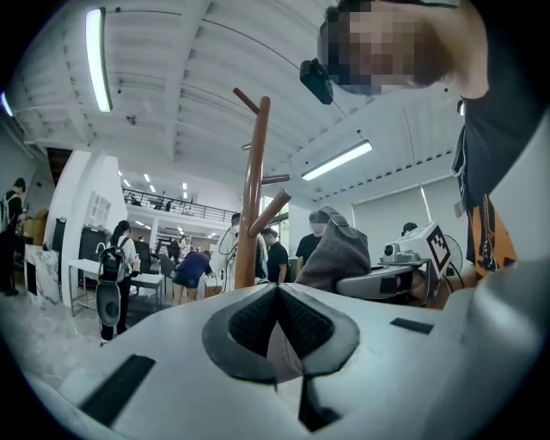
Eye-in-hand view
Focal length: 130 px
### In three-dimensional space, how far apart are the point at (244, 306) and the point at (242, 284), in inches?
5.7 inches

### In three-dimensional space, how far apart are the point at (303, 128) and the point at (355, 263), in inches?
79.1 inches

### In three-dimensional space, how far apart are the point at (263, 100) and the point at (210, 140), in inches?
79.6 inches

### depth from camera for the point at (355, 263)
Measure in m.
0.139 meters

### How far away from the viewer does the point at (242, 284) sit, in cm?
19.7 centimeters

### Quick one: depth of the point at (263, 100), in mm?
313 millimeters

